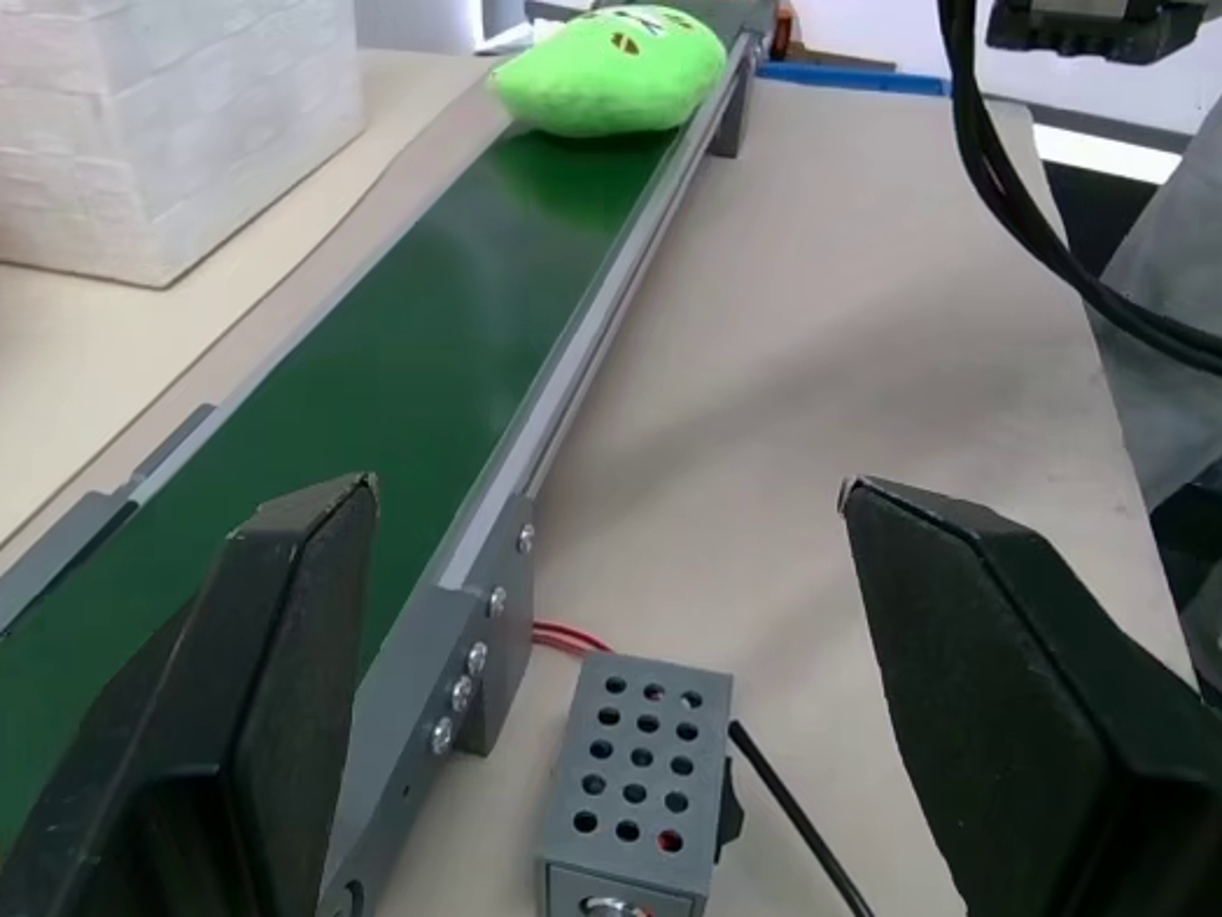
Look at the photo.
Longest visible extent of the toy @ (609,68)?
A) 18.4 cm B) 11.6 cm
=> B)
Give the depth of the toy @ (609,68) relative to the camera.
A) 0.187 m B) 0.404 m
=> B)
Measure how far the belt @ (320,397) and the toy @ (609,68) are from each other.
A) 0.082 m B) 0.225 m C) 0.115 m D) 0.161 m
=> B)
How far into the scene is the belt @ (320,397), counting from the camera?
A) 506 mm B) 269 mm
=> B)
